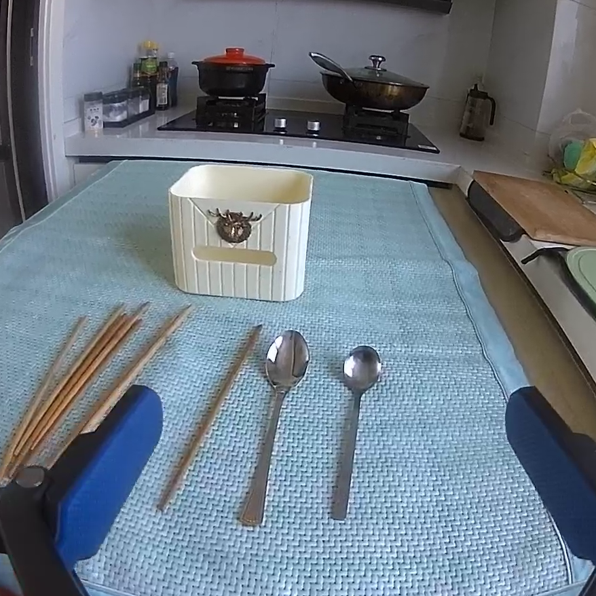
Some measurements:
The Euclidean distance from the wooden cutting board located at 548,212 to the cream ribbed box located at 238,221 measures 53.1 centimetres.
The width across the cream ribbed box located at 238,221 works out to 15.6 centimetres.
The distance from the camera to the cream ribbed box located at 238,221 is 44.0 centimetres.
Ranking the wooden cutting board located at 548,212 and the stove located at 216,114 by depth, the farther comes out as the stove.
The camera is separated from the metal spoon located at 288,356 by 38.5 centimetres.
